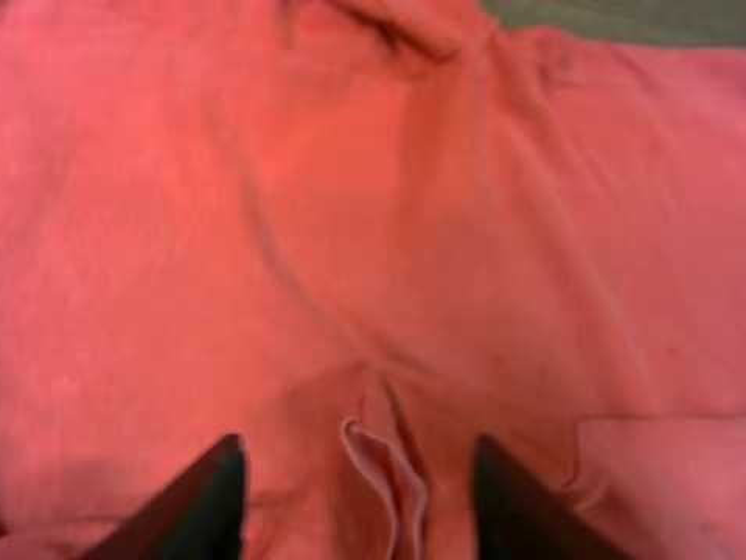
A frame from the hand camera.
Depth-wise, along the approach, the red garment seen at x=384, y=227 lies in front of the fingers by 11.1 cm.
